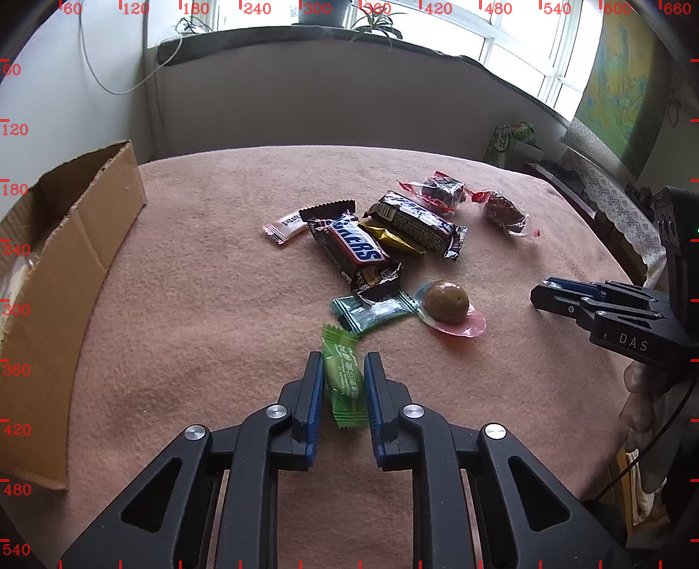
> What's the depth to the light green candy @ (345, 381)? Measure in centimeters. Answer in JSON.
{"result_cm": 11.1}
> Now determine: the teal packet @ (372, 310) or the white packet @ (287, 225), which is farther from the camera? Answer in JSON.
{"result": "white packet"}
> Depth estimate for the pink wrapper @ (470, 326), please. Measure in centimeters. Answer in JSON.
{"result_cm": 14.3}
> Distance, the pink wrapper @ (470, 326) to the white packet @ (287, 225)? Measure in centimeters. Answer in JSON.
{"result_cm": 13.8}
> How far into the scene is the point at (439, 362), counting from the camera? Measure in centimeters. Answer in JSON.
{"result_cm": 13.5}
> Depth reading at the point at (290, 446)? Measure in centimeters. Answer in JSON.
{"result_cm": 6.7}
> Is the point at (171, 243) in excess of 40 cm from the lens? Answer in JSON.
{"result": false}
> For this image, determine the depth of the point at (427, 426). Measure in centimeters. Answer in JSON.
{"result_cm": 7.1}
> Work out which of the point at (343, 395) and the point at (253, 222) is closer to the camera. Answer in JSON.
{"result": "point at (343, 395)"}
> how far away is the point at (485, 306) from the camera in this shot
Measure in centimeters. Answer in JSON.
{"result_cm": 16.7}
